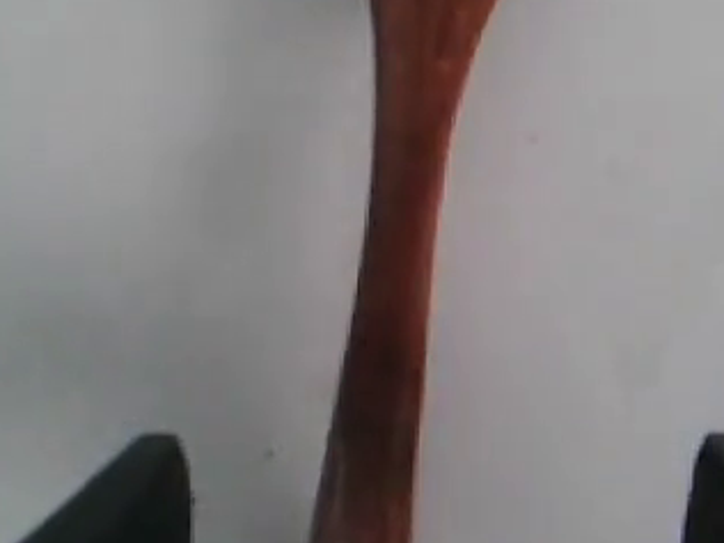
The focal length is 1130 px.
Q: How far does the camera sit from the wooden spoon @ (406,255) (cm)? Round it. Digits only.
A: 14
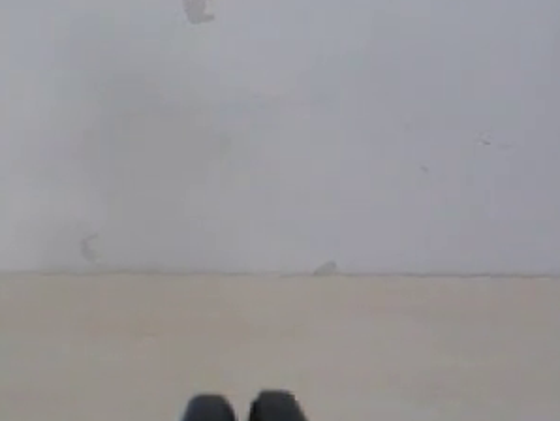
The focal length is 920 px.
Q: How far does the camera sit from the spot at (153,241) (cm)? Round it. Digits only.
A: 80
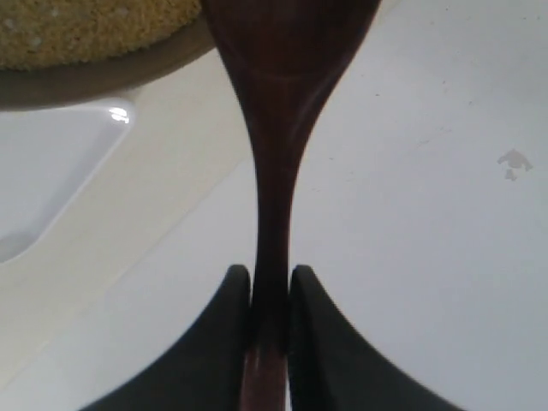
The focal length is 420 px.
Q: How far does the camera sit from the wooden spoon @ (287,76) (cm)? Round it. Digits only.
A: 10
